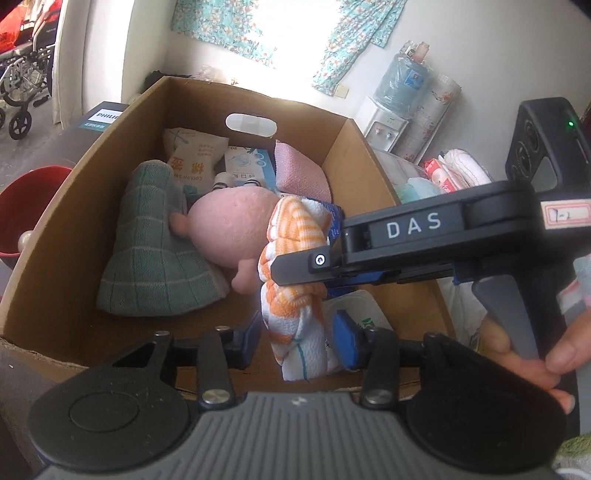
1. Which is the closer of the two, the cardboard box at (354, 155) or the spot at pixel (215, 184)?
The spot at pixel (215, 184).
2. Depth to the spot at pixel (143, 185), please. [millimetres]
216 millimetres.
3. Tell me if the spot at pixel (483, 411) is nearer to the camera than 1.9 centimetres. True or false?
False.
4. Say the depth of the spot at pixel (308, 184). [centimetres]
35.2 centimetres.
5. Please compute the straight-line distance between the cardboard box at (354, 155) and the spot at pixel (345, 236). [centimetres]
26.3 centimetres.
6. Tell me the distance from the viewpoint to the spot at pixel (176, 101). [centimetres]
33.1 centimetres.
